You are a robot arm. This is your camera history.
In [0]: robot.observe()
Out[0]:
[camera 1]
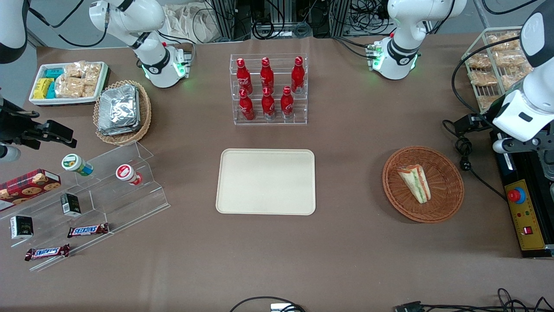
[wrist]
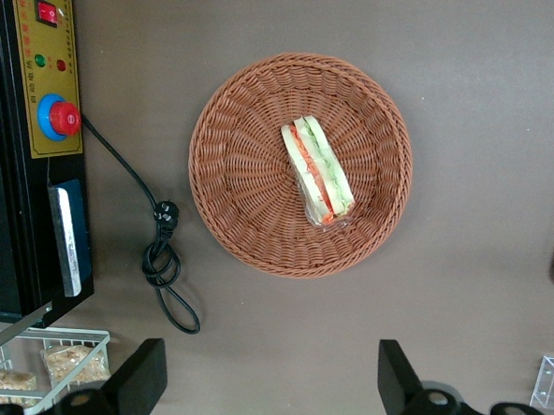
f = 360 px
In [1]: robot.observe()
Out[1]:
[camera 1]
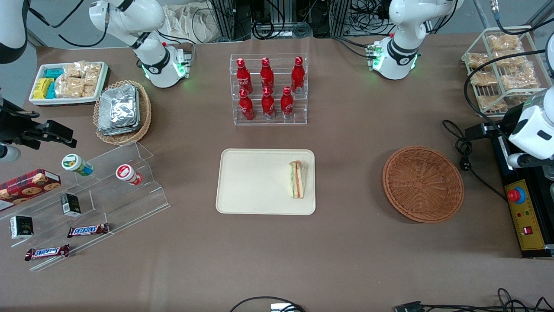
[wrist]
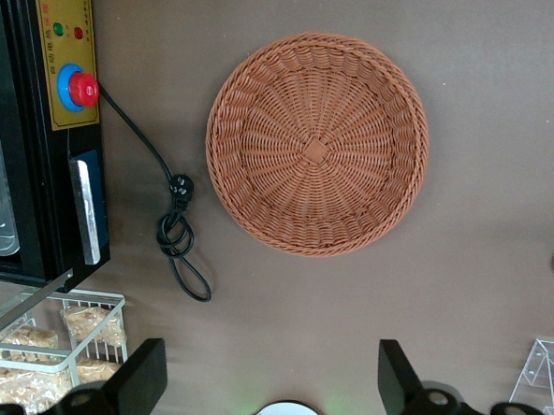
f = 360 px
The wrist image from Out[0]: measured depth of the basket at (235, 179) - 52 centimeters
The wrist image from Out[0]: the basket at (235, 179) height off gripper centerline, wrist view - 6 centimeters up
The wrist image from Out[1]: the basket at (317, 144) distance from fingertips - 39 centimeters
